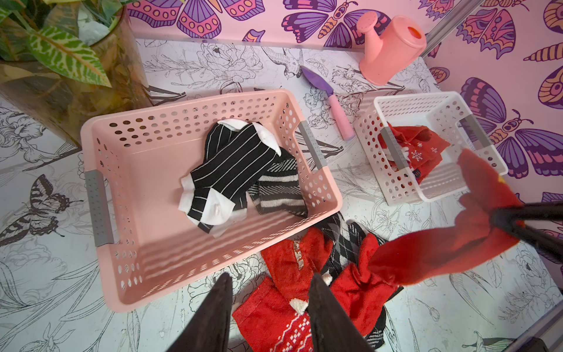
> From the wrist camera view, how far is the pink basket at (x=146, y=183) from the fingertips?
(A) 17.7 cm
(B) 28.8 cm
B
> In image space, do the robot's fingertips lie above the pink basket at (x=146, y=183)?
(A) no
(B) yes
A
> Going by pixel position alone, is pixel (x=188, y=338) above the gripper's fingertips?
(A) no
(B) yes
A
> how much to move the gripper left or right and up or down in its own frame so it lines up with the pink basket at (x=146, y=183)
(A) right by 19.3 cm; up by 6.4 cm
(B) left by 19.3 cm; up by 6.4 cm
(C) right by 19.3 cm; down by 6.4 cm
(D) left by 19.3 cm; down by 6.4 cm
D
